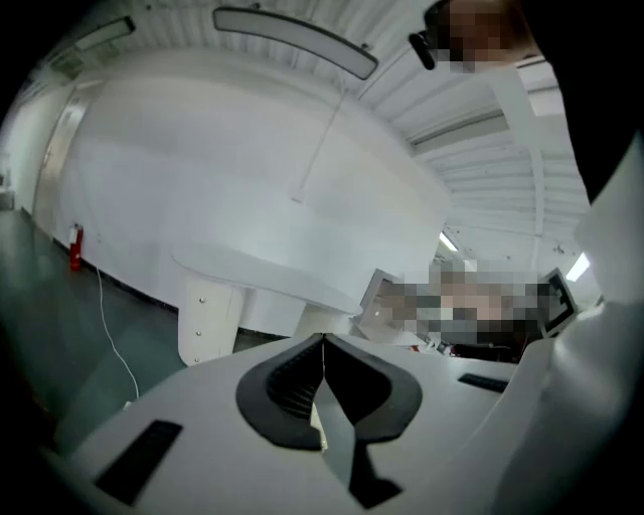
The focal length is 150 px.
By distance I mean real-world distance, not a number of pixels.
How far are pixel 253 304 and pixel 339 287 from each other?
29.89 inches

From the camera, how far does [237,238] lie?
3.343 ft

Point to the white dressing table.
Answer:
[256,271]

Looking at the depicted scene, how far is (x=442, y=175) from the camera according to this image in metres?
1.462

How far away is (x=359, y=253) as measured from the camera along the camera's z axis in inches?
53.25

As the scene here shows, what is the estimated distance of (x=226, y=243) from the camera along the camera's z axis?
1.001 meters

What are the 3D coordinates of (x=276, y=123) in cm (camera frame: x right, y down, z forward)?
(-34.3, -103.9, 91.0)

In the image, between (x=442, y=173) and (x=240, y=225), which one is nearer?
(x=240, y=225)

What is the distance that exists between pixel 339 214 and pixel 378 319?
1.197 metres

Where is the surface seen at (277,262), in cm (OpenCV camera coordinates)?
(-33.9, 2.6, 114.6)

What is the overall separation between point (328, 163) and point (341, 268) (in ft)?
2.908

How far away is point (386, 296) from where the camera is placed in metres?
1.517

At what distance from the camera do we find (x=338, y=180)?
3.802 feet

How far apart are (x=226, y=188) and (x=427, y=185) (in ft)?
6.576

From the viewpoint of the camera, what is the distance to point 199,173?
0.827m

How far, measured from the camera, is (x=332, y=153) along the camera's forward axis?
109.5 cm

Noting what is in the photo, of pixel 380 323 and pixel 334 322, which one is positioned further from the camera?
pixel 380 323
